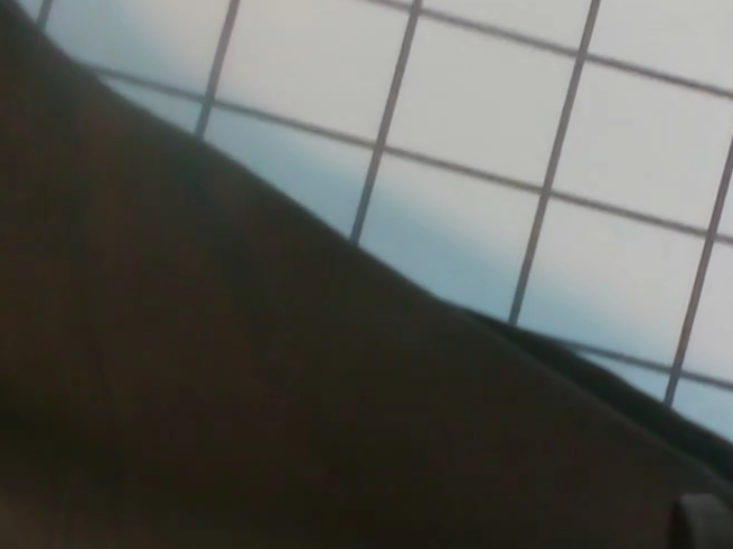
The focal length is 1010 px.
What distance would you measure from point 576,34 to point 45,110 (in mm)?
142

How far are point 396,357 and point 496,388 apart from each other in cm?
2.7

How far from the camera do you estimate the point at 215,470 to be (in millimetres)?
273

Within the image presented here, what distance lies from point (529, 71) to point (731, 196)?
0.065 metres

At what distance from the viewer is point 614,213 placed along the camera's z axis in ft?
0.897

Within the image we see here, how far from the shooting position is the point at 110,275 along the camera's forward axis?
27.3cm

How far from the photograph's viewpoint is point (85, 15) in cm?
28.3

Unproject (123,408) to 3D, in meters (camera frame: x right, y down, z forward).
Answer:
(-0.063, 0.035, 0.274)

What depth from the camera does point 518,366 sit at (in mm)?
264

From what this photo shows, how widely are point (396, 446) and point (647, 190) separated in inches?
3.84

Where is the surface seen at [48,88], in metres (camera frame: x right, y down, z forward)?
(-0.082, -0.048, 0.278)

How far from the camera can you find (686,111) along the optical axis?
10.75 inches

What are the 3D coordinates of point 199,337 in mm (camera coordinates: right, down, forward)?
(-43, 16, 271)

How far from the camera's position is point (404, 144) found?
0.907 feet

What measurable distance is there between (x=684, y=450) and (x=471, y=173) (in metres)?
0.094

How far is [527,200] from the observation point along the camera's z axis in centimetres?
27.4

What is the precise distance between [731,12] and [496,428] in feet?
0.430

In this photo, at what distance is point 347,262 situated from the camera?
0.879 feet
